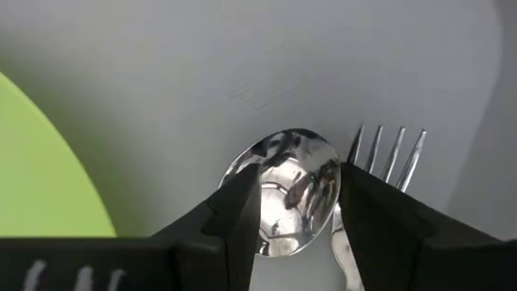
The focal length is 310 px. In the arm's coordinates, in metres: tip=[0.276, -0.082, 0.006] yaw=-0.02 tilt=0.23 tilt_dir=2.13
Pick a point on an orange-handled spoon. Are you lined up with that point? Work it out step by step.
Orange-handled spoon: pixel (285, 188)
Going straight down, the gripper lands at: (298, 171)
Error right in the picture: about -0.004 m
Error up in the picture: about -0.006 m
Picture right, in the arm's axes = (cos(yaw), sin(yaw)) = (cos(-0.02), sin(-0.02)) = (1.000, -0.020)
Picture up, in the arm's axes = (-sin(yaw), cos(yaw)) = (0.020, 1.000)
Move = error right * picture right + error up * picture up = -0.004 * (1.000, -0.020) + (-0.006) * (0.020, 1.000) = (-0.004, -0.006) m
Goal = tip + move = (0.276, -0.082) + (-0.004, -0.006) = (0.272, -0.088) m
Length of the move = sqrt((-0.004)^2 + (-0.006)^2) = 0.007 m
Lined up (within 0.02 m)? 0.007 < 0.02, so yes
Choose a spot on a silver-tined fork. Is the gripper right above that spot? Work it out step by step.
Silver-tined fork: pixel (392, 154)
Going straight down, the gripper lands at: (298, 171)
Error right in the picture: about 0.036 m
Error up in the picture: about 0.005 m
Picture right, in the arm's axes = (cos(yaw), sin(yaw)) = (cos(-0.02), sin(-0.02)) = (1.000, -0.020)
Picture up, in the arm's axes = (-sin(yaw), cos(yaw)) = (0.020, 1.000)
Move = error right * picture right + error up * picture up = 0.036 * (1.000, -0.020) + 0.005 * (0.020, 1.000) = (0.036, 0.004) m
Goal = tip + move = (0.276, -0.082) + (0.036, 0.004) = (0.312, -0.078) m
Length of the move = sqrt(0.036^2 + 0.004^2) = 0.036 m
Lined up (within 0.02 m)? 0.036 >= 0.02, so no
